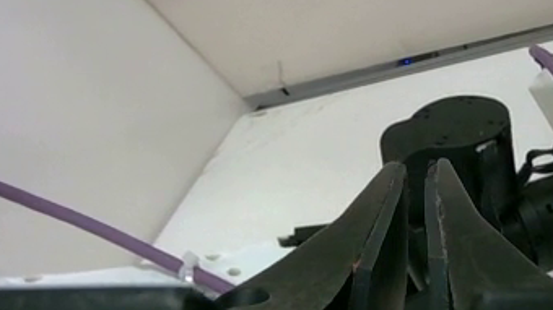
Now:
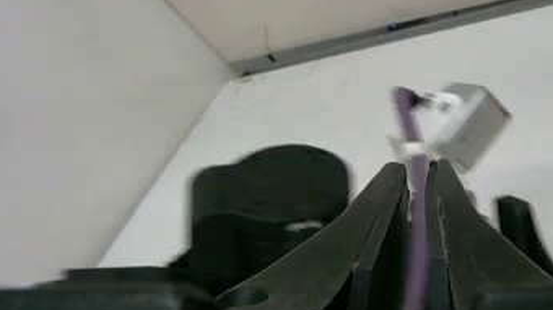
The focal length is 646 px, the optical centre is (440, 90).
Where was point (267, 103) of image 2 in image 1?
[281, 135]
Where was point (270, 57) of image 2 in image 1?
[284, 91]
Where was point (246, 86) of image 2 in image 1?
[260, 120]
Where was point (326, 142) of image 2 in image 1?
[338, 175]
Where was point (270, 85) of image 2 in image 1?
[284, 118]
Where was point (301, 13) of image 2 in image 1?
[314, 48]
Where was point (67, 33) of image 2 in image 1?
[91, 70]
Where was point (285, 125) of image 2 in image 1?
[299, 156]
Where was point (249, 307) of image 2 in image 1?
on the gripper
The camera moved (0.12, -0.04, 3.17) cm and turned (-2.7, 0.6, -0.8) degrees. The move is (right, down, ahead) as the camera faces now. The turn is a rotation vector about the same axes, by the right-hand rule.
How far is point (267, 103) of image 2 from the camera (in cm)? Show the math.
Match in image 1: (281, 135)
Lens distortion: small
Corrected for the turn = (281, 135) rotated by (2.7, -0.6, 0.8) degrees = (274, 102)
Disparity in x = 274 - 267 = 7 px, too small to triangulate
Depth ≈ 92.9 cm
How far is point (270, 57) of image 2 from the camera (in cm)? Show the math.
Match in image 1: (284, 91)
Lens distortion: small
Corrected for the turn = (284, 91) rotated by (2.7, -0.6, 0.8) degrees = (277, 58)
Disparity in x = 277 - 270 = 7 px, too small to triangulate
Depth ≈ 102.8 cm
